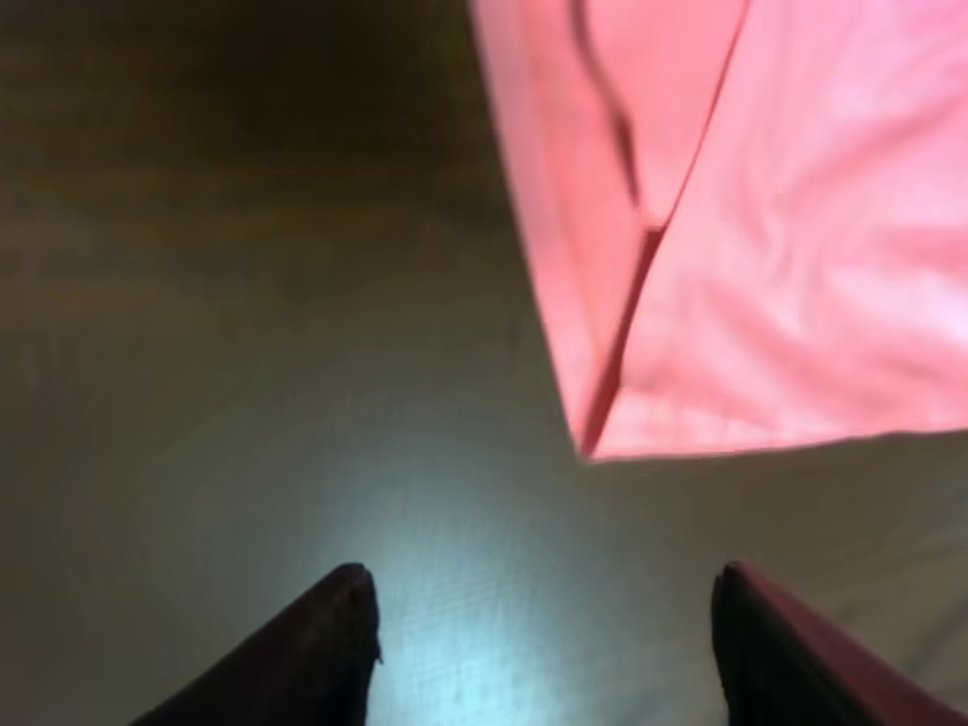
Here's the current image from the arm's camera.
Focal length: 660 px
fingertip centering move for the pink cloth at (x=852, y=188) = 0.111m right / 0.025m up
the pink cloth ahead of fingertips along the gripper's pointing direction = 0.169m
